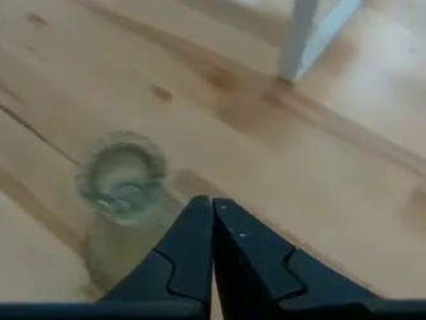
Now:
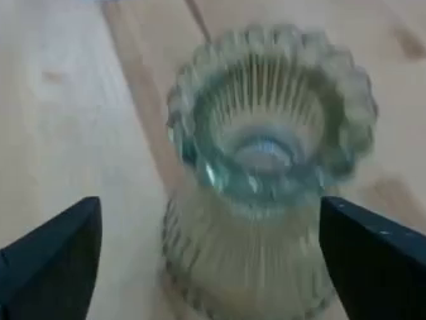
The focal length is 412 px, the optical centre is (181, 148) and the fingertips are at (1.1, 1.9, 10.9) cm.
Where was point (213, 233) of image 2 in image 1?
[107, 243]
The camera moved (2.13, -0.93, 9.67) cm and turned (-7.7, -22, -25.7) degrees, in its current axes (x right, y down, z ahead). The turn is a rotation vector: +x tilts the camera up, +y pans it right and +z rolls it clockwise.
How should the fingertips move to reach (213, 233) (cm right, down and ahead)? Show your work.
Match in image 1: (107, 243)
Lens distortion: small
With the camera's turn undone = (107, 243) rotated by (7.7, 22, 25.7) degrees = (241, 181)
Shift in y = 181 - 233 = -52 px
Pixels from centre = 181 - 148 = 33 px
Depth = (focal length · move down - pixels from centre · move ahead) / shift = (412 · (-0.93) - 33 · 9.67) / (-52) = (-383.16 - 319.11) / (-52) = -702.27 / (-52) = 13.5 cm
Right of the camera = (x - centre x) · depth / focal length = (213 - 181) · 13.5 / 412 = 1.0 cm
Down from the camera = (y - centre y) · depth / focal length = (233 - 148) · 13.5 / 412 = 2.8 cm
From the fingertips = (right, down, depth) - fingertips = (1.0, 2.8, 13.5) - (1.1, 1.9, 10.9) = (-0.1, 0.9, 2.6) cm
Between the fingers? no
